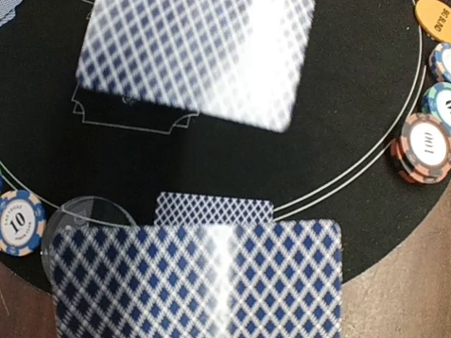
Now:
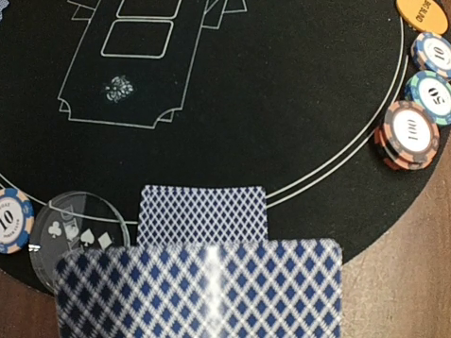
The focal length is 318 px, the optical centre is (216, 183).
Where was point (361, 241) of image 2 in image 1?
[374, 253]
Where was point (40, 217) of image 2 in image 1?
[52, 221]
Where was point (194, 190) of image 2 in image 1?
[209, 197]
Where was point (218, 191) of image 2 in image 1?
[234, 200]
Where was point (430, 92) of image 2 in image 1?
[447, 105]
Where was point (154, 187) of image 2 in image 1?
[170, 194]
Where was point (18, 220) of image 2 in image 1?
[30, 223]
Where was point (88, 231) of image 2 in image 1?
hidden
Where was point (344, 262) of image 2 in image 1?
[356, 273]
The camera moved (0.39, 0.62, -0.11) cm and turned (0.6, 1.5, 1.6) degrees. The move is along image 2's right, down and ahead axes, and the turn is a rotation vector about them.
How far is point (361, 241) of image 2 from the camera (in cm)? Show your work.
In image 1: (374, 253)
Lens distortion: too large to triangulate
Estimated depth ≈ 16.0 cm
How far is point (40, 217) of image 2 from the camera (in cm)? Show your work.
In image 1: (52, 221)
Lens distortion: too large to triangulate
Estimated depth ≈ 16.3 cm
